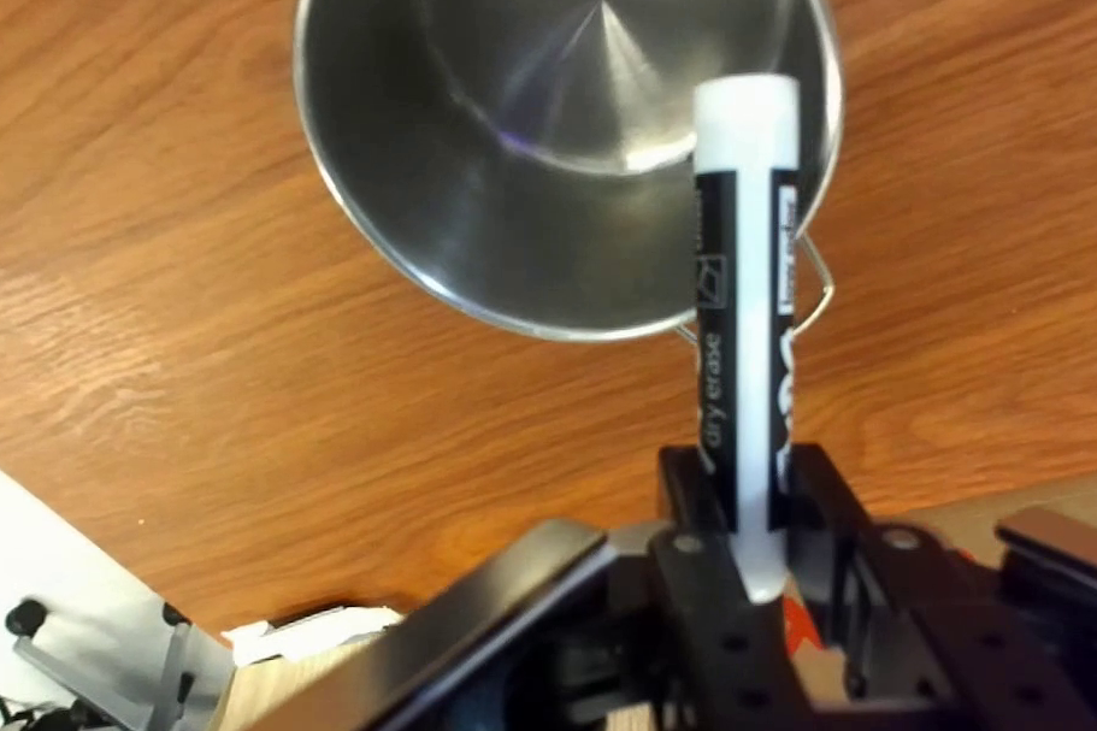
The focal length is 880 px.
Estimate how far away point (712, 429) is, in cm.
15.6
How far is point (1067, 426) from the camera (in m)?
0.276
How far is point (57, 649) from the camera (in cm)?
191.0
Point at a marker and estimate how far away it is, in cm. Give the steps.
Location: (749, 295)
Opposite edges: (700, 339), (791, 339)
Size in pixels = 791 - 700 = 91 px
True size ≈ 1.6 cm
Distance = focal length · true size / size in pixels = 880 · 1.6 / 91 = 15.5 cm
